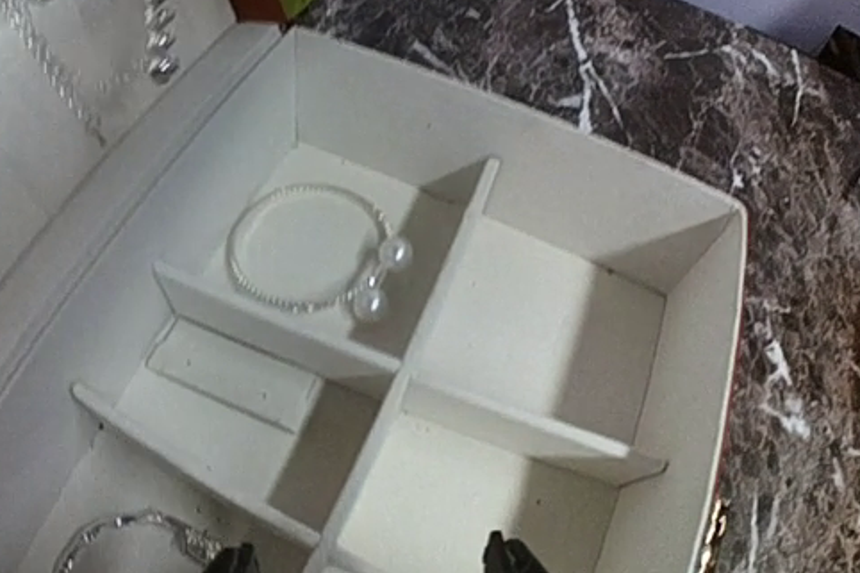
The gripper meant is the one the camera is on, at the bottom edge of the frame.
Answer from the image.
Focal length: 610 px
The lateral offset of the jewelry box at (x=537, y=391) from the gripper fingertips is 57 mm right.
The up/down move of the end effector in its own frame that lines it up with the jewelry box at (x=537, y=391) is 36 mm down.
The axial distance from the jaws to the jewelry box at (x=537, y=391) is 96 mm.
